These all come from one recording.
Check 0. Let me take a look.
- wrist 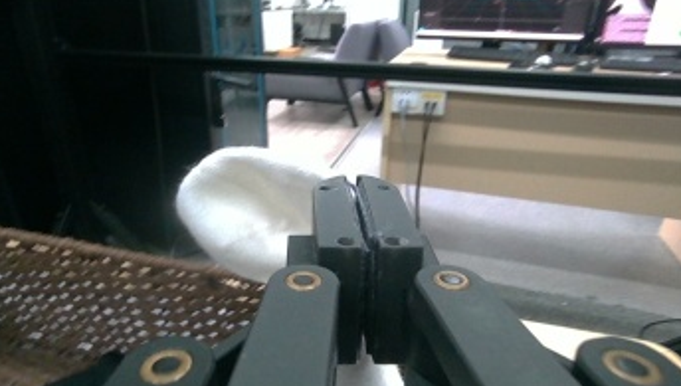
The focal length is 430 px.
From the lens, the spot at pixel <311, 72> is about one hundred eight centimetres away.
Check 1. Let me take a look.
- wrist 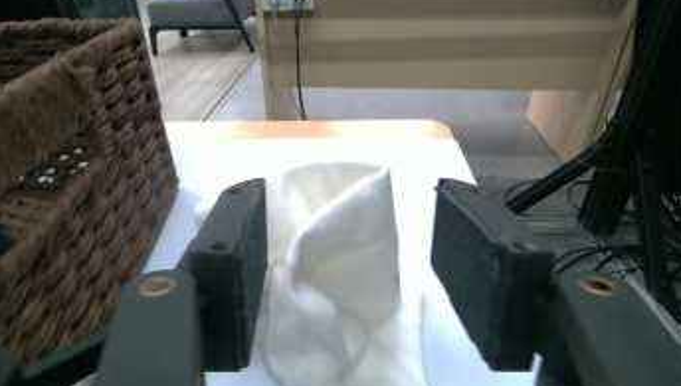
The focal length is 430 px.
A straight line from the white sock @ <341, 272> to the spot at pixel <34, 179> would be twenty-seven centimetres long.
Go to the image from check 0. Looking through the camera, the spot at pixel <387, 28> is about three hundred twenty-seven centimetres away.
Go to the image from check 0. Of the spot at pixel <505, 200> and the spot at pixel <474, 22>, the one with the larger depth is the spot at pixel <505, 200>.
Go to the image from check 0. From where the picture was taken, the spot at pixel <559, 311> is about one hundred forty-four centimetres away.
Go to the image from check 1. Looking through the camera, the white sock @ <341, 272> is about seventeen centimetres away.
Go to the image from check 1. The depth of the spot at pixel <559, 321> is seven centimetres.
